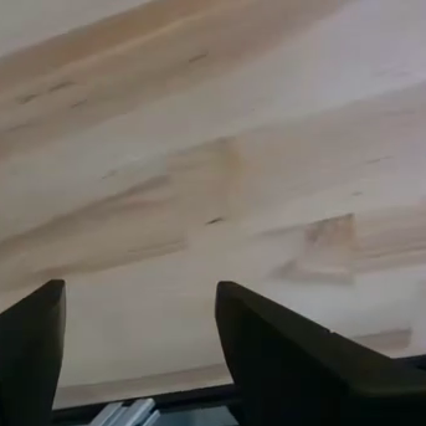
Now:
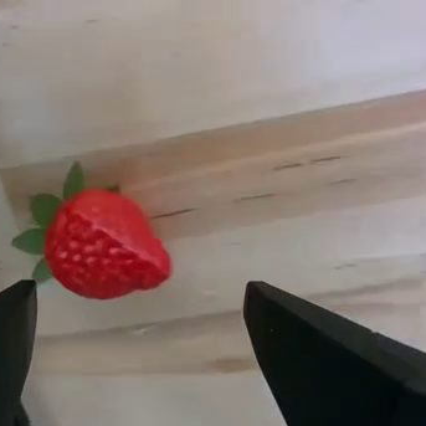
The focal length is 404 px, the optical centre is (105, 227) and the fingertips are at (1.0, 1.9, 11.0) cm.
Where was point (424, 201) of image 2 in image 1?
[147, 111]
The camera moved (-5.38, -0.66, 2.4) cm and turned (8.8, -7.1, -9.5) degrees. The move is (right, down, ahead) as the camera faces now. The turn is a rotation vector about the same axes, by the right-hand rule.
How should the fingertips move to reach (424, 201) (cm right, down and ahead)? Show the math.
Match in image 1: (147, 111)
Lens distortion: small
Corrected for the turn = (147, 111) rotated by (-8.8, 7.1, 9.5) degrees = (210, 186)
Shift in x = 210 - 424 = -214 px
Pixels from centre = 210 - 105 = 105 px
Depth = (focal length * move right - pixels from centre * move ahead) / shift = (404 * (-5.38) - 105 * 2.4) / (-214) = (-2173.52 - 252) / (-214) = -2425.52 / (-214) = 11.3 cm
Right of the camera: about 9.1 cm
Down from the camera: about -0.7 cm
Offset = (right, down, depth) - fingertips = (9.1, -0.7, 11.3) - (1.0, 1.9, 11.0) = (8.1, -2.6, 0.3) cm
Between the fingers? no
